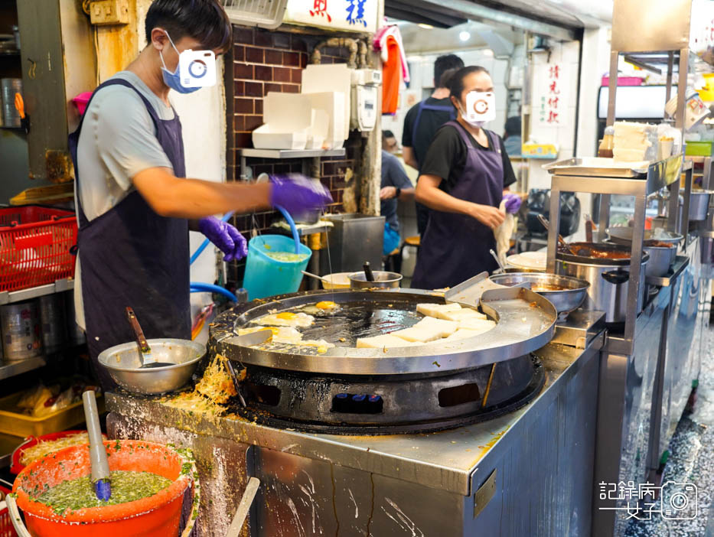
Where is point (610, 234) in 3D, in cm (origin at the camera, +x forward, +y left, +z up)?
(338, -123, 17)

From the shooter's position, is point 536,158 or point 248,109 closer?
point 248,109

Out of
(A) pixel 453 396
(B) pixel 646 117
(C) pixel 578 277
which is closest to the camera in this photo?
(A) pixel 453 396

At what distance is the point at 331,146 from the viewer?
4344mm

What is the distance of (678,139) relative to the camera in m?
3.24

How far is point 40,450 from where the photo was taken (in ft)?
9.54

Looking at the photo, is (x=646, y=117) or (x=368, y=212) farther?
(x=646, y=117)

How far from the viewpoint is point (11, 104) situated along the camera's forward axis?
3.62 m

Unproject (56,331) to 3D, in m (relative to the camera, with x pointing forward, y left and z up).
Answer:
(3.35, 1.45, -0.30)

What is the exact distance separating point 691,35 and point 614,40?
1.24ft

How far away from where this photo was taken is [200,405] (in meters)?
1.73

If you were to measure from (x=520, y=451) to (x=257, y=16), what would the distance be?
3.04 metres

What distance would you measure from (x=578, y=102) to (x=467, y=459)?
830 centimetres

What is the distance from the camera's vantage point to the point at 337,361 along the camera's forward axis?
154 cm

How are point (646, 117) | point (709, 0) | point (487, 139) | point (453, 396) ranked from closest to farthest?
point (453, 396), point (487, 139), point (709, 0), point (646, 117)

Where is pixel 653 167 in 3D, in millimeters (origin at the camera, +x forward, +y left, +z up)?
(2500, -1065, 361)

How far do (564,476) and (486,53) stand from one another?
8.84 meters

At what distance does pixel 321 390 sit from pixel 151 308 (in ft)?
3.33

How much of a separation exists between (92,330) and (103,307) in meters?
0.10

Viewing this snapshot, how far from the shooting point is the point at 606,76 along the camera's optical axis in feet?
29.0

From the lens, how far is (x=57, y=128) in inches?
132

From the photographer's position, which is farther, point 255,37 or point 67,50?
point 255,37

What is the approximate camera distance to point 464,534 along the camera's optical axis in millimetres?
1451
